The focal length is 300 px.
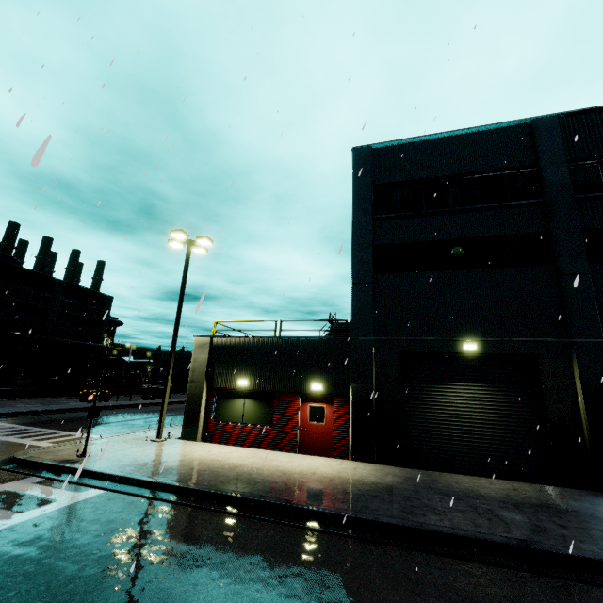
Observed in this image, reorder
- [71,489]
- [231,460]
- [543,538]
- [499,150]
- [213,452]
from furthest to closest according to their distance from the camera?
1. [499,150]
2. [213,452]
3. [231,460]
4. [71,489]
5. [543,538]

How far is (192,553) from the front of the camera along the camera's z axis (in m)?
5.61

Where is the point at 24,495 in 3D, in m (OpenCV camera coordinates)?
(-7.14, 5.00, 7.79)

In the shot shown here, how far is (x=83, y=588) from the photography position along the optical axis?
15.0 feet

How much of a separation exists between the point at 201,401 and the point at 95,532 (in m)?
8.32

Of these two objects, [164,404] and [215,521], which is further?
[164,404]

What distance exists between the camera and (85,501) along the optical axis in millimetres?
7586

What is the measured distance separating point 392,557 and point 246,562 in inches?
110

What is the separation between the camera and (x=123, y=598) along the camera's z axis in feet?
14.4

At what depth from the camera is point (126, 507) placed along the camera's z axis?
7.39 metres

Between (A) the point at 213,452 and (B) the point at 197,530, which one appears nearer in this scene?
(B) the point at 197,530

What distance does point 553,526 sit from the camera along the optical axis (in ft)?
22.9

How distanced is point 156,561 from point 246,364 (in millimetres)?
9347

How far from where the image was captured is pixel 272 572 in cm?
518

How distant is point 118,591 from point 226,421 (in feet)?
31.9

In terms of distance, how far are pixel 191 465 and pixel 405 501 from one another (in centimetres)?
682

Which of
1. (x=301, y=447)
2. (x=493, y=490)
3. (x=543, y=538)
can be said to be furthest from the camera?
(x=301, y=447)

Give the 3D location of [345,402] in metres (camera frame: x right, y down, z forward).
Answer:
(1.86, 4.31, 12.82)

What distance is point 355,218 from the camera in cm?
1473

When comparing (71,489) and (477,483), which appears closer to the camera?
(71,489)

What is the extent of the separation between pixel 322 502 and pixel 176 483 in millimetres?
4055

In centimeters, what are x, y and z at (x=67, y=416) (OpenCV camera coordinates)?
(-1642, 809, 2114)

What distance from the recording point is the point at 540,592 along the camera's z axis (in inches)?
198
